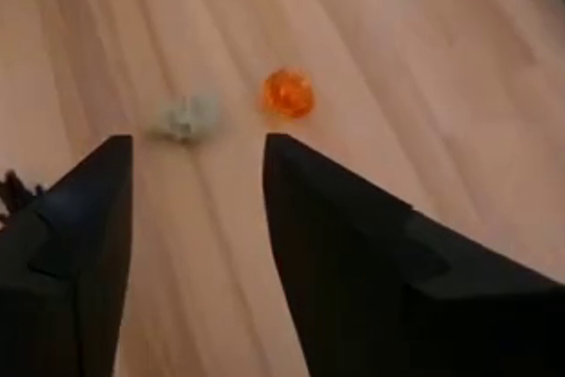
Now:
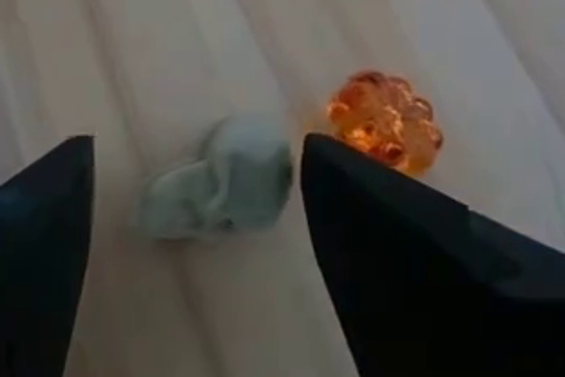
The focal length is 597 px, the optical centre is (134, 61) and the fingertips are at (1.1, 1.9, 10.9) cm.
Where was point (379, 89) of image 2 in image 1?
[285, 74]
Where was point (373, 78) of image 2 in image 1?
[284, 71]
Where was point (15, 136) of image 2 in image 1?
[119, 95]
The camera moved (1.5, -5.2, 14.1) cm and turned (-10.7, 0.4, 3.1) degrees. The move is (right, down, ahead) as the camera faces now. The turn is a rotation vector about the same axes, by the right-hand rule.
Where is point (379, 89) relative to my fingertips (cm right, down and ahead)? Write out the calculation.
Same point in image 1: (285, 74)
Lens distortion: small
With the camera's turn undone = (285, 74) rotated by (10.7, -0.4, -3.1) degrees = (280, -47)
Parallax in y = -47 - 89 = -136 px
Pixels from centre = -47 - 61 = -108 px
Depth = (focal length * move down - pixels from centre * move ahead) / parallax = (597 * (-5.2) - (-108) * 14.1) / (-136) = (-3104.4 - (-1522.8)) / (-136) = -1581.6 / (-136) = 11.6 cm
Right of the camera = (x - centre x) * depth / focal length = (379 - 134) * 11.6 / 597 = 4.8 cm
Down from the camera = (y - centre y) * depth / focal length = (89 - 61) * 11.6 / 597 = 0.5 cm
Offset = (right, down, depth) - fingertips = (4.8, 0.5, 11.6) - (1.1, 1.9, 10.9) = (3.7, -1.4, 0.7) cm
Between the fingers? maybe
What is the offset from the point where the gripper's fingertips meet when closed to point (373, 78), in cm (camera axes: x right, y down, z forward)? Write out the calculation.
Same point in image 1: (284, 71)
Lens distortion: small
With the camera's turn undone = (284, 71) rotated by (10.7, -0.4, -3.1) degrees = (279, -50)
Parallax in y = -50 - 78 = -128 px
Pixels from centre = -50 - 61 = -111 px
Depth = (focal length * move down - pixels from centre * move ahead) / parallax = (597 * (-5.2) - (-111) * 14.1) / (-128) = (-3104.4 - (-1565.1)) / (-128) = -1539.3 / (-128) = 12.0 cm
Right of the camera = (x - centre x) * depth / focal length = (373 - 134) * 12.0 / 597 = 4.8 cm
Down from the camera = (y - centre y) * depth / focal length = (78 - 61) * 12.0 / 597 = 0.3 cm
Offset = (right, down, depth) - fingertips = (4.8, 0.3, 12.0) - (1.1, 1.9, 10.9) = (3.7, -1.6, 1.1) cm
Between the fingers? no
